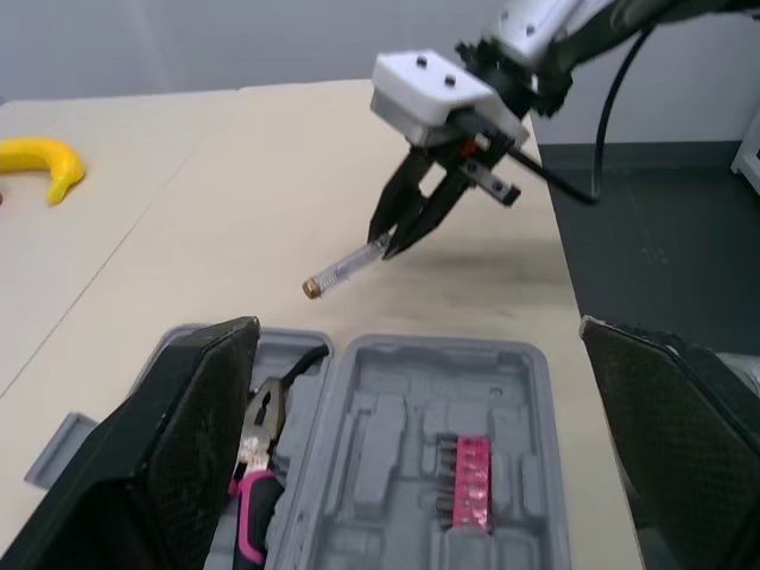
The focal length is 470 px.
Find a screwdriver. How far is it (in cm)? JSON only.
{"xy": [343, 266], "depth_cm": 30.0}
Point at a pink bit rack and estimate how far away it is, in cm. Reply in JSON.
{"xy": [466, 482], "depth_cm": 22.7}
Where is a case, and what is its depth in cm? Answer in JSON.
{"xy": [524, 367], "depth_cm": 27.6}
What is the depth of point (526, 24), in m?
0.247
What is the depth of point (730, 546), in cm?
6.1
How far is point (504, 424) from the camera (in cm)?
25.4
